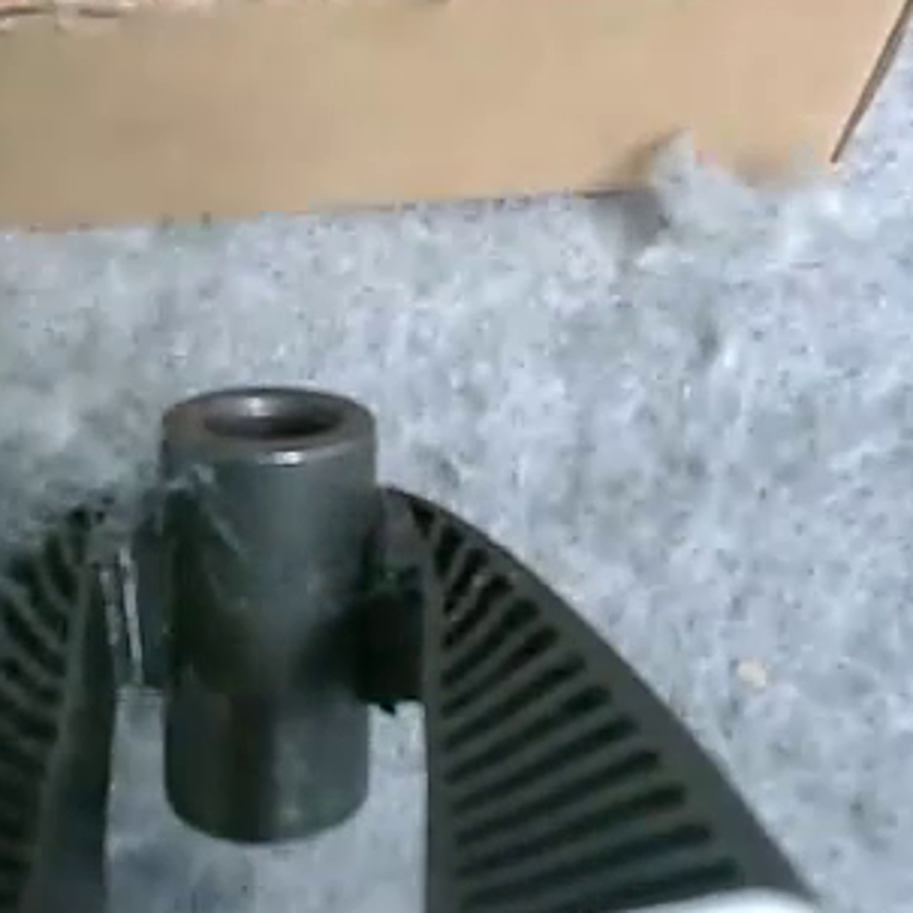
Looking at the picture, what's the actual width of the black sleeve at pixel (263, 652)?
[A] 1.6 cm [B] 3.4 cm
A
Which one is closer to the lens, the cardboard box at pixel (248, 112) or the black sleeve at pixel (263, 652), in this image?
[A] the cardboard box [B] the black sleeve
B
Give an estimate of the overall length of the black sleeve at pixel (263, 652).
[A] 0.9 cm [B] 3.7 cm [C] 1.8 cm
B
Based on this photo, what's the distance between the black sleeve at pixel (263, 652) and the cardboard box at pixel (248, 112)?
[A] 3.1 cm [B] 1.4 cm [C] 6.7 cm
C
